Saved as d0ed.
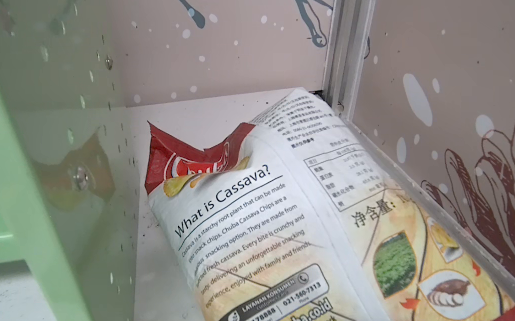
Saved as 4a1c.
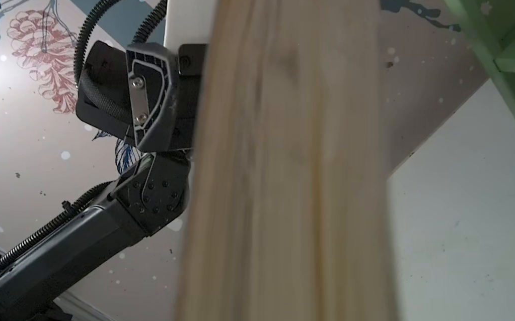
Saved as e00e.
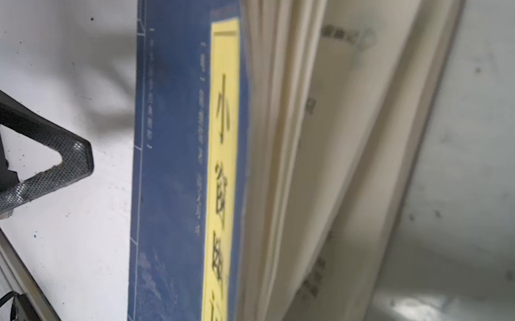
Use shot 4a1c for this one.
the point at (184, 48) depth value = 0.246 m
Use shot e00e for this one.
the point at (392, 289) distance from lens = 0.096 m
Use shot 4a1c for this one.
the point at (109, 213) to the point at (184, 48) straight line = 0.170 m
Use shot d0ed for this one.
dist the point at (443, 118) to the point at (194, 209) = 0.280 m
